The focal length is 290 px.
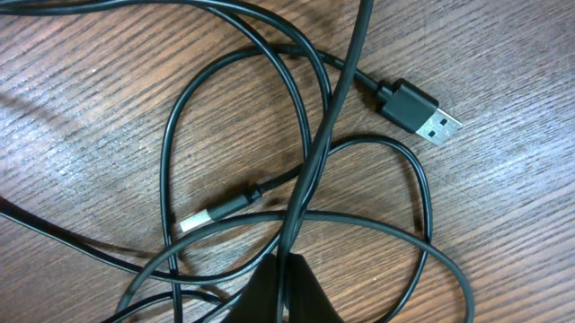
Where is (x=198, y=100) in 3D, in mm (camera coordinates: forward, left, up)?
(109, 32, 23)

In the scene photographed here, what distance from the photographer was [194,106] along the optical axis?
0.358 ft

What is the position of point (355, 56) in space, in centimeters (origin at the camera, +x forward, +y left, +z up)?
(9.5, -2.3, 3.4)

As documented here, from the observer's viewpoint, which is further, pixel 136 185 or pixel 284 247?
pixel 136 185

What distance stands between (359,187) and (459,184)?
4.5 cm

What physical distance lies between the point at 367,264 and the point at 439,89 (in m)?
0.084

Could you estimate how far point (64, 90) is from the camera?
0.104 m

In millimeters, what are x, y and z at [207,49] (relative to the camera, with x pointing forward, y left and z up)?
(103, 28, 40)

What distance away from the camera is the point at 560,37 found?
0.361ft

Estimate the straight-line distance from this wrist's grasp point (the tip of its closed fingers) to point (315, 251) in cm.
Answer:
4.2

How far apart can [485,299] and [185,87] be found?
0.178 metres

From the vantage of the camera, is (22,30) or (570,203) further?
(570,203)

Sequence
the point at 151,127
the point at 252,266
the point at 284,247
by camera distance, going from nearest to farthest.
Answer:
the point at 284,247 → the point at 151,127 → the point at 252,266

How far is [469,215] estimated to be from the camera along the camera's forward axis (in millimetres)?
133

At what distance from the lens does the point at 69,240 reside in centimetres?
12.2

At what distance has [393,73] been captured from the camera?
110mm

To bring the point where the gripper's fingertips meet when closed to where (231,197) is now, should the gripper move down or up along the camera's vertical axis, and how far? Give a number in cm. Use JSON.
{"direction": "up", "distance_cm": 2.0}

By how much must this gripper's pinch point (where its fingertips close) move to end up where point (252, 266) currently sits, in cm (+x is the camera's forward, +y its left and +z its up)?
(3.6, 1.4, -1.3)

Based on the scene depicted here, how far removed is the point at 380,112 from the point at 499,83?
0.051m

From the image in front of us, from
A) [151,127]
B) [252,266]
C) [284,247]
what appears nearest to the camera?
[284,247]

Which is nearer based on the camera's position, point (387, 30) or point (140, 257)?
point (387, 30)

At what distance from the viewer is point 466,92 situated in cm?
11.4

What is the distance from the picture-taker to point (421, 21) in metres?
0.105

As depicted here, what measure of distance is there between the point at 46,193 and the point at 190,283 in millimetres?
69

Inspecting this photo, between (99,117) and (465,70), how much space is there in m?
0.141

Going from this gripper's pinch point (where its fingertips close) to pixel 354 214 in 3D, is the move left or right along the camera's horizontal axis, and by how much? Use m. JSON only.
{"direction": "right", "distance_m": 0.031}

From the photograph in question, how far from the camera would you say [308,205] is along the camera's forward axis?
125 mm
